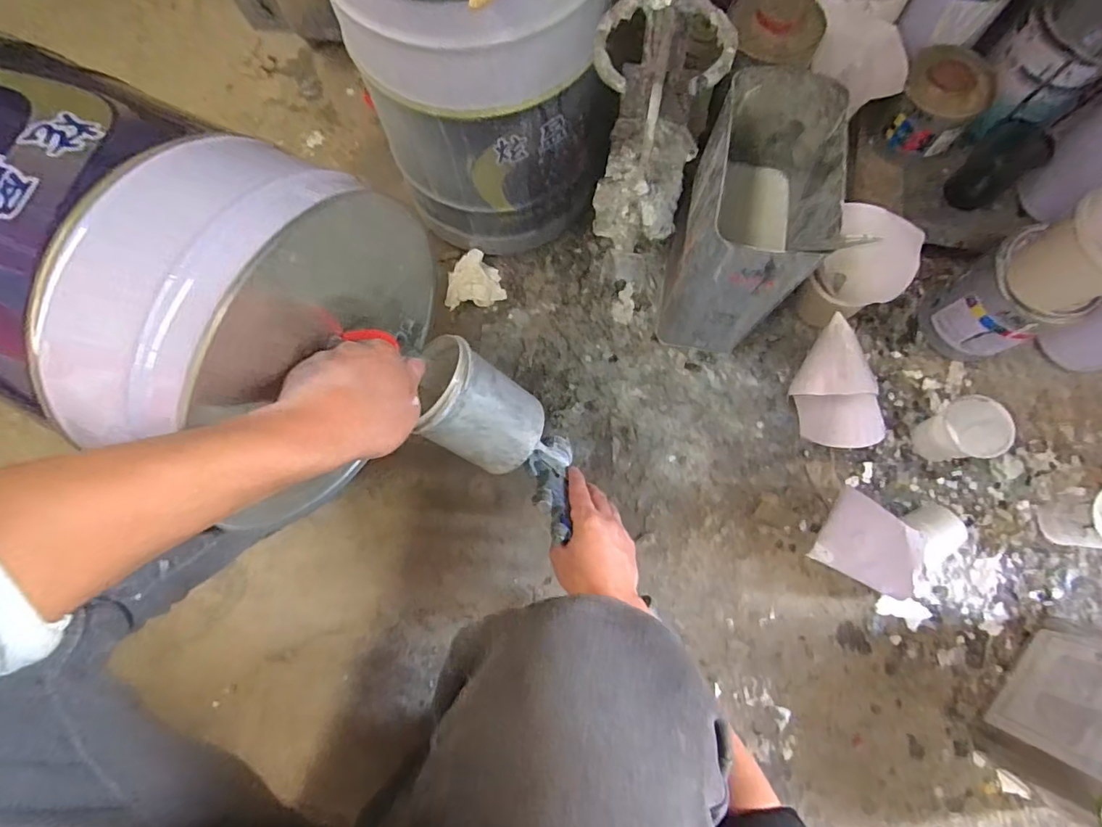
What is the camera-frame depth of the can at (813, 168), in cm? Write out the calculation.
Edges: (808, 70), (720, 353)
Real size across the view ≈ 32.5 cm
Apparent size = √((808 − 720)² + (353 − 70)²) = 296 px
Focal length ≈ 520 px
Depth = focal length × real size ÷ apparent size = 520 × 32.5 ÷ 296 = 57.1 cm
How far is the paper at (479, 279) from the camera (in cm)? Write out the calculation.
Edges: (445, 294), (507, 294)
Real size across the view ≈ 8.3 cm
Apparent size = 507 − 445 = 62 px
Depth = focal length × real size ÷ apparent size = 520 × 8.3 ÷ 62 = 69.6 cm
